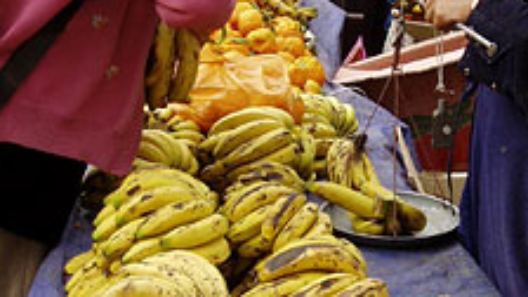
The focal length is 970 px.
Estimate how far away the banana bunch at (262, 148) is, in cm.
291.8
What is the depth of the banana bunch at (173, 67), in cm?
257.2
